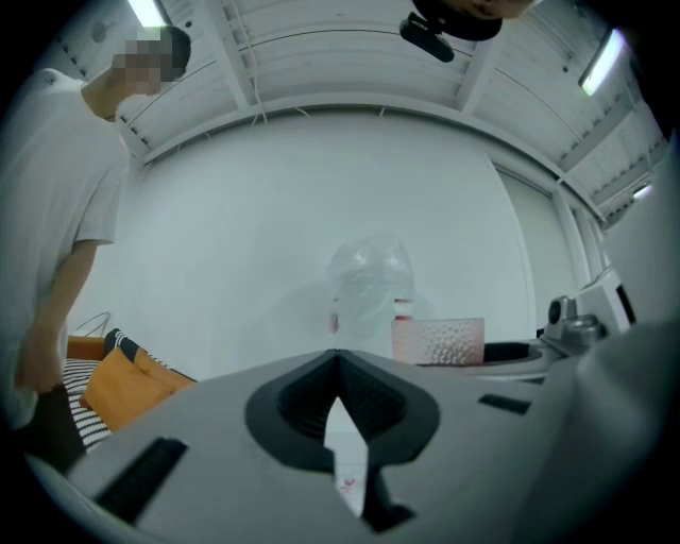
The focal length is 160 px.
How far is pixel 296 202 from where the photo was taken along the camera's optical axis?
2.659 feet

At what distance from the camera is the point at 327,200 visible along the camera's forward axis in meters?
0.806

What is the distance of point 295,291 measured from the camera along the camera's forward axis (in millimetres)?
683

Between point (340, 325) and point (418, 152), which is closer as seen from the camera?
point (340, 325)

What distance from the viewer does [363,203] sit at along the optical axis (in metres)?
0.794

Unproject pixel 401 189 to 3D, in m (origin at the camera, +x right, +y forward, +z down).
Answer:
(0.350, 0.815, -0.477)

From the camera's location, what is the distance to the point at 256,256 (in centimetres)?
73.6

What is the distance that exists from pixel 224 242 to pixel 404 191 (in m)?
1.039

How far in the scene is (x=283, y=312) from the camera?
66.1 cm

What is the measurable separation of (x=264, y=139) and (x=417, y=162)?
1181 mm

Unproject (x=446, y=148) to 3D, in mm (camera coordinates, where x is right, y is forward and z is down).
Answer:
(847, 930, -991)

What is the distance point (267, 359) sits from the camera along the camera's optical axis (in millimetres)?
609

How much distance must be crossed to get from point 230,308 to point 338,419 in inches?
26.53

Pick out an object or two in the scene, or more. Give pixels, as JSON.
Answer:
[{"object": "cup", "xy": [438, 339]}]

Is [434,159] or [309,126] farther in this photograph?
[309,126]

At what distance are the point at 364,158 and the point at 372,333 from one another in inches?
40.24

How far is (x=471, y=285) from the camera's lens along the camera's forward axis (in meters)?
0.662

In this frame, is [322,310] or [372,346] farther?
[322,310]
